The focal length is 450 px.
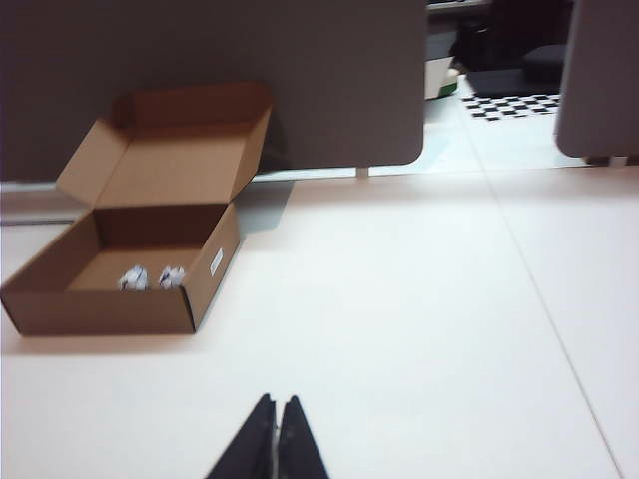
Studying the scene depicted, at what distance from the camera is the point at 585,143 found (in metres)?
0.71

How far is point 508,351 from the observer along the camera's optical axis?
0.41 m

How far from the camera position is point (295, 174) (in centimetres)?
82.2

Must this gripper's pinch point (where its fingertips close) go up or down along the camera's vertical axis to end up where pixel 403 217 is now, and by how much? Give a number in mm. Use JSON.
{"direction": "up", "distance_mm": 67}

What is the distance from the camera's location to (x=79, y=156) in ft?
2.17

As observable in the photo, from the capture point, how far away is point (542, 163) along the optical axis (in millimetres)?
762

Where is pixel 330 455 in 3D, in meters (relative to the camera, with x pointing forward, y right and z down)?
(0.342, 0.004, 0.163)

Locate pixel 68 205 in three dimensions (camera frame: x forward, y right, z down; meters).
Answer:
(0.793, -0.446, -0.057)

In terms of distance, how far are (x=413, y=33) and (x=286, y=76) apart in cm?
19.6

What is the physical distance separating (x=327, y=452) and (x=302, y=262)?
263 millimetres

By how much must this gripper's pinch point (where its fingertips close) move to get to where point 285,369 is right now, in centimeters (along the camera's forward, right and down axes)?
(32.5, -2.8, 8.5)

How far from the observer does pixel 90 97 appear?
0.75 meters

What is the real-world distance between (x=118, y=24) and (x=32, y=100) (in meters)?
0.22

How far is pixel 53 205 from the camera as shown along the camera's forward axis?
2.621ft

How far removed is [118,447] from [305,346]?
0.18 m

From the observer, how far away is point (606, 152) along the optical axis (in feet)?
2.33

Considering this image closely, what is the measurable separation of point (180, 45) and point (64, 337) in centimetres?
44.7

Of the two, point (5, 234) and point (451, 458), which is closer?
point (451, 458)

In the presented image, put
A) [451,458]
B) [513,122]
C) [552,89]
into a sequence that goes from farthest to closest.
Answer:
[552,89] > [513,122] > [451,458]

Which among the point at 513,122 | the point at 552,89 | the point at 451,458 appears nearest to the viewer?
the point at 451,458

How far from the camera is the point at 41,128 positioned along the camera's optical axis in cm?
79.1

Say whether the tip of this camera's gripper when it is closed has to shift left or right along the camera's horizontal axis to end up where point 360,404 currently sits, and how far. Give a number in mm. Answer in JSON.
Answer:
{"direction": "right", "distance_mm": 39}

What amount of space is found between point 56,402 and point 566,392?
44.2 centimetres

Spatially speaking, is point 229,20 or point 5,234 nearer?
point 229,20

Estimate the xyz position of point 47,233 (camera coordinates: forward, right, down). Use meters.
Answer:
(0.708, -0.431, -0.008)

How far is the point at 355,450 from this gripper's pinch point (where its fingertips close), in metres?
0.28
